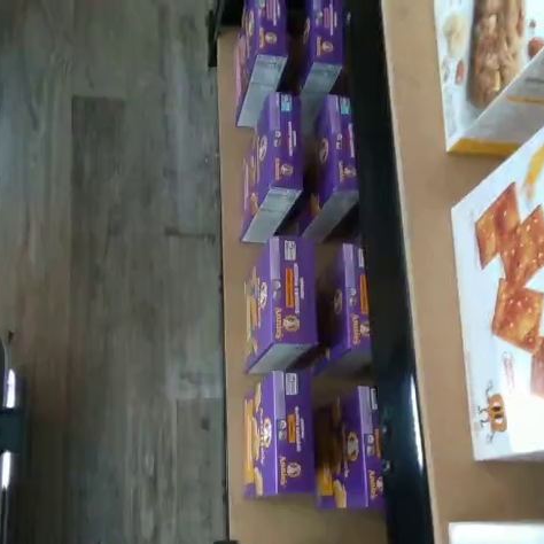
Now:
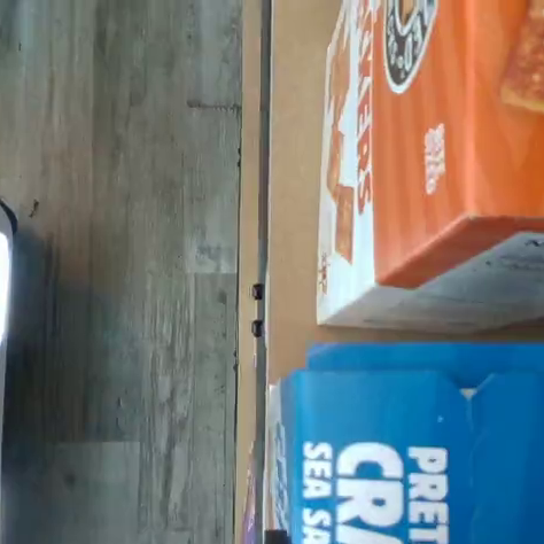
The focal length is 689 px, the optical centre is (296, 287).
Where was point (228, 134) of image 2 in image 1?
[206, 262]
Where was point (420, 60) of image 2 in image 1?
out of view
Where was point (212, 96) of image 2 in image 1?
[189, 226]
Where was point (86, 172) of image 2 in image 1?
[64, 302]
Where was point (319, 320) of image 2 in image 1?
[482, 456]
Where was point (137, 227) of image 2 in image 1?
[116, 356]
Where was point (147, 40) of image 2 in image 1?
[124, 175]
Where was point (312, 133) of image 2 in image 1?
[446, 283]
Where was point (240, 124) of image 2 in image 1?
[219, 252]
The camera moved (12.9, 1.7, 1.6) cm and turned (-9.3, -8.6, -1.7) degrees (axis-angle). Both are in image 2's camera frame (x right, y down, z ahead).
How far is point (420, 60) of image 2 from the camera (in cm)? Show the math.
Same point in image 1: out of view, so can't triangulate
Depth ≈ 15.4 cm
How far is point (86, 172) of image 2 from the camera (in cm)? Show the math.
Same point in image 1: (64, 302)
Lens distortion: small
Without the rotation = (64, 302) rotated by (9.3, 8.6, 1.7) degrees = (174, 186)
Shift in x = 174 - 86 = 88 px
Pixels from centre = 174 - 296 = -122 px
Depth = (focal length × move right - pixels from centre × move ahead) / shift = (689 × 12.9 - (-122) × 1.6) / 88 = (8888.1 - (-195.2)) / 88 = 9083.3 / 88 = 103.2 cm
